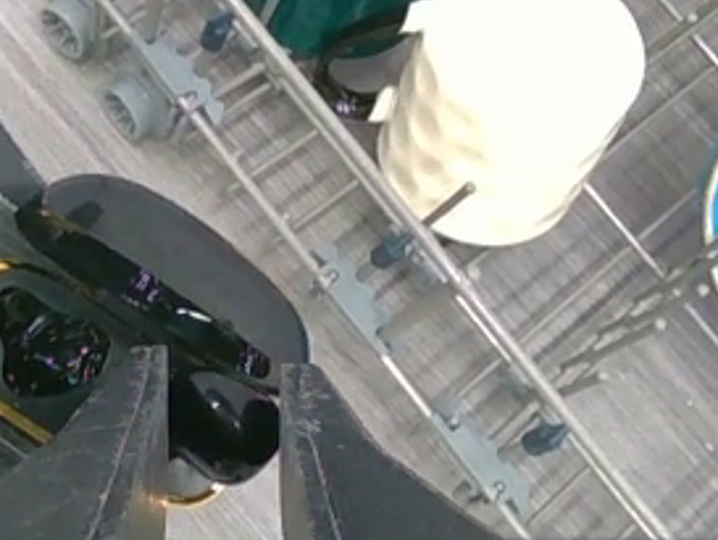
Q1. Depth of the spot at (x=145, y=362) from the viewer?
A1. 13.5 cm

Q2. I'd like the distance from the camera to the spot at (x=243, y=409).
A2. 15.4 cm

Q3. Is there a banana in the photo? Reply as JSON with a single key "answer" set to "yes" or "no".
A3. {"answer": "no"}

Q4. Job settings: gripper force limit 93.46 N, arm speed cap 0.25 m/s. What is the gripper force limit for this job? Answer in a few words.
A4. 93.46 N

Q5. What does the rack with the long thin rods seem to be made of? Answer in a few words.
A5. Metal wire, possibly coated

Q6. Who's closer to the camera, the spot at (x=577, y=499) or the spot at (x=69, y=217)?
A6. the spot at (x=69, y=217)

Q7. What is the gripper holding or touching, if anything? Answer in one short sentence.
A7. A glossy black object with a rounded end is between the gripper's fingers.

Q8. please estimate depth for the spot at (x=582, y=93)
A8. 38.1 cm

